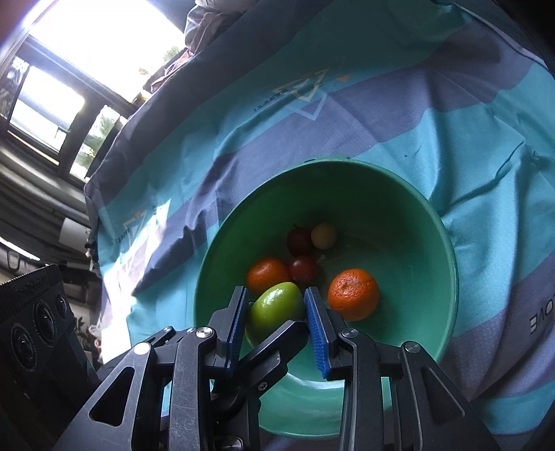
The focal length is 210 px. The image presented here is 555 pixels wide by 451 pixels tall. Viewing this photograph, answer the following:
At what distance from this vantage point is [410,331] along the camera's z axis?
0.13 metres

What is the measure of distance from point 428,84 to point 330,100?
0.582 ft

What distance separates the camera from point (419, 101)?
206 millimetres

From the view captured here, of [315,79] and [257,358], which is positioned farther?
[315,79]

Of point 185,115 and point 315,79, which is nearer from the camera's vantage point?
point 315,79

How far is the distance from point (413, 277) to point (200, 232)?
0.910ft

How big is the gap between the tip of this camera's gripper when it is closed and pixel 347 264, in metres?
0.09

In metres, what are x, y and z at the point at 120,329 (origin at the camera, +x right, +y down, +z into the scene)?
(-0.405, 0.238, 0.411)

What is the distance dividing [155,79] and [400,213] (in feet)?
4.63

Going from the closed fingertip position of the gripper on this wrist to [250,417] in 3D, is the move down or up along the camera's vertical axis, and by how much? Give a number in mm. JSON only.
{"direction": "down", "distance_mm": 28}

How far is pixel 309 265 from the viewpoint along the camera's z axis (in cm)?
19.6

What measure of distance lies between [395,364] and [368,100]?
34.5 cm

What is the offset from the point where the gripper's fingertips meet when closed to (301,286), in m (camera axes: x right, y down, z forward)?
(0.023, 0.011, 0.076)

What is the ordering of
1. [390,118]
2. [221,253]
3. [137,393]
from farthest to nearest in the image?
[390,118] > [221,253] > [137,393]

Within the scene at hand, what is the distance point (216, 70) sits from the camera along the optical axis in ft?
1.31

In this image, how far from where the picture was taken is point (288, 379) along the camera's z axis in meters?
0.17

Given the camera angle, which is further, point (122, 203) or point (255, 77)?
point (122, 203)

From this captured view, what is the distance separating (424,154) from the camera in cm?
18.5

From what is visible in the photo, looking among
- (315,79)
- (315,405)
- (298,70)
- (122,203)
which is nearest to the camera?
(315,405)

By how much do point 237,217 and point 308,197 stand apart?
0.07 metres

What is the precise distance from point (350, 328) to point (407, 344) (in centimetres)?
2.6

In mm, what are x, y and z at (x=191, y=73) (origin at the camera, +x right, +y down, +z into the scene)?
(-220, -428, 402)

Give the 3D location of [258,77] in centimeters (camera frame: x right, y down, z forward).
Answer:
(-4.2, -38.5, 40.9)

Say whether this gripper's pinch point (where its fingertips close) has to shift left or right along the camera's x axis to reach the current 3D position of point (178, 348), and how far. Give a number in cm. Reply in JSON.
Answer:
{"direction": "left", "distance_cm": 3.8}

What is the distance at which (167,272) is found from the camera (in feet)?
1.13

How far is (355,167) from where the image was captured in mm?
143

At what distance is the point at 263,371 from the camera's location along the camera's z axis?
7.8 centimetres
